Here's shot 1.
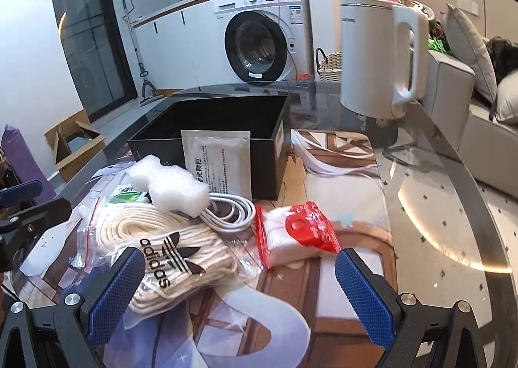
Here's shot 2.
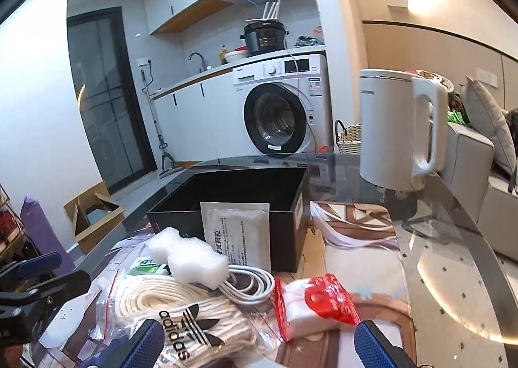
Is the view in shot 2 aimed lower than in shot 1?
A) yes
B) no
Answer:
B
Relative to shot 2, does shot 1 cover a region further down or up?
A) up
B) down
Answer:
B
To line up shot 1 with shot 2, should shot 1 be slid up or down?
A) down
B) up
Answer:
A
